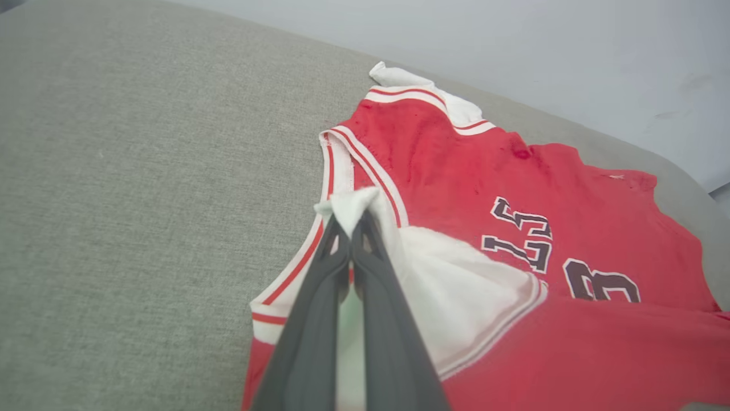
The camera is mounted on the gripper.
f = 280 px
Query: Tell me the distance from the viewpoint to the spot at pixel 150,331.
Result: Approx. 0.133 metres.
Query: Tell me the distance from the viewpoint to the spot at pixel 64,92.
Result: Approx. 0.202 metres.
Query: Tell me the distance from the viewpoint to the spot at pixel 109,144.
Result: Approx. 0.185 metres.
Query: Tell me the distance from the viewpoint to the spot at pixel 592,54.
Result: Approx. 0.548 metres.
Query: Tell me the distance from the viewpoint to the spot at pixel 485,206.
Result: Approx. 0.236 metres.
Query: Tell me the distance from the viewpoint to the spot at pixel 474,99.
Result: Approx. 0.382 metres.
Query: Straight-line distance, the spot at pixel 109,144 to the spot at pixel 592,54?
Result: Approx. 0.773 metres.
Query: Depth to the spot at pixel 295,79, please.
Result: Approx. 0.286 metres.
